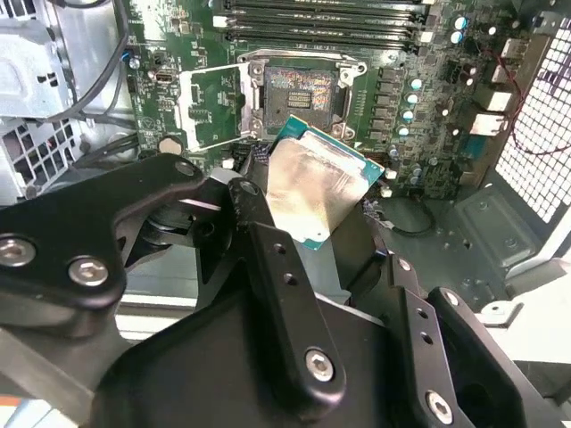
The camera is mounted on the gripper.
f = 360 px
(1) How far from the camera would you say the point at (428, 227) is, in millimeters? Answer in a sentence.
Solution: From the lens, the point at (428, 227) is about 311 millimeters away.
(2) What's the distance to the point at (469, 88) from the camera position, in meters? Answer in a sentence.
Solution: The range from the camera to the point at (469, 88) is 0.287 meters.
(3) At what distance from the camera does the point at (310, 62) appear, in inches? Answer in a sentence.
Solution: The point at (310, 62) is at a depth of 10.9 inches.
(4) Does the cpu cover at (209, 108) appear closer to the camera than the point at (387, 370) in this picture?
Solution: no
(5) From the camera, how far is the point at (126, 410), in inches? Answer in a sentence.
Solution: From the viewpoint of this photo, the point at (126, 410) is 1.9 inches away.
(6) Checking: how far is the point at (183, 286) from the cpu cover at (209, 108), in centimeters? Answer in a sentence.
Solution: The point at (183, 286) and the cpu cover at (209, 108) are 15.4 centimeters apart.
